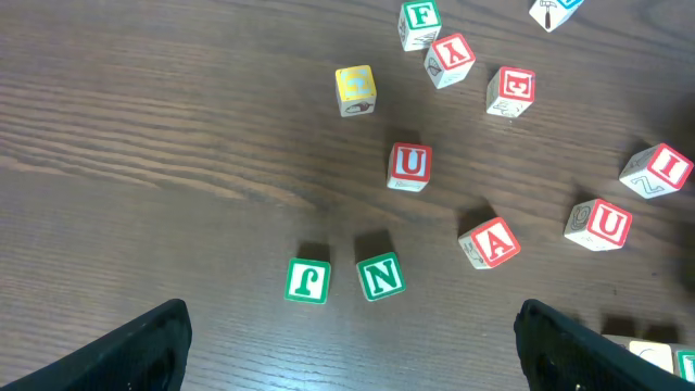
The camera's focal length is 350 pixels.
the green-edged block at (380,273) width, estimated (millimeters): 29
the green-edged block at (380,273) distance to camera (millimeters): 258
